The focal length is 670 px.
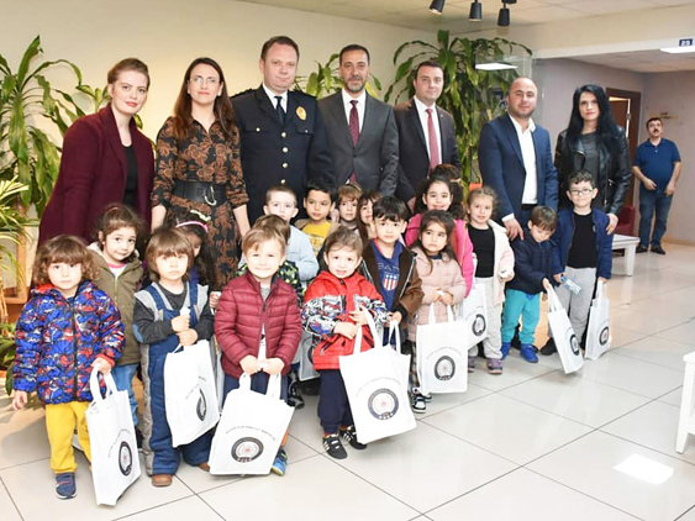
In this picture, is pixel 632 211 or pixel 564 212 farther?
pixel 632 211

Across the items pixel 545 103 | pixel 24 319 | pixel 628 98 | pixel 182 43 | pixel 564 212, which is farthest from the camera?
pixel 628 98

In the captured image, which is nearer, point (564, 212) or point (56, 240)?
point (56, 240)

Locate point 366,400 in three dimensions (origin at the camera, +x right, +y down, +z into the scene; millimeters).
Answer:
(74, 564, 2698)

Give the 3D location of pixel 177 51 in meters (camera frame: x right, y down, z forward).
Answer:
(-1.44, -1.77, 5.65)

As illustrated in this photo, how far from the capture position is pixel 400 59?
7.52 metres

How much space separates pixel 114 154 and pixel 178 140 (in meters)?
0.29

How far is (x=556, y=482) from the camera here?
265 centimetres

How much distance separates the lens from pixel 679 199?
9.59m

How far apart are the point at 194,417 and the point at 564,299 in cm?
258

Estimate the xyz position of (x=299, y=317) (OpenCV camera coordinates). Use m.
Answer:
(-0.20, 0.24, 2.78)

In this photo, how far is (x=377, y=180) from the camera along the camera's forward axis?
4.01m

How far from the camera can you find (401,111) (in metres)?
4.29

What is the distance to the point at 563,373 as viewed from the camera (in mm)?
3937

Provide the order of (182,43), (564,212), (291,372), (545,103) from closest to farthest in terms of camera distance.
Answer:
(291,372)
(564,212)
(182,43)
(545,103)

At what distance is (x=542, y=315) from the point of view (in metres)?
5.25

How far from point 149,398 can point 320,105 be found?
2.12 m

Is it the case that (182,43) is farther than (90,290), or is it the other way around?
(182,43)

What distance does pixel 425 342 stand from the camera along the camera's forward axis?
3251mm

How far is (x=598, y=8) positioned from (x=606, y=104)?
99.5 inches

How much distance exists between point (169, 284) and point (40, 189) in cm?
230

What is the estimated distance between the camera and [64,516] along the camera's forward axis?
7.64 ft

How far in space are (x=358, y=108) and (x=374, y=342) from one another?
1676 millimetres
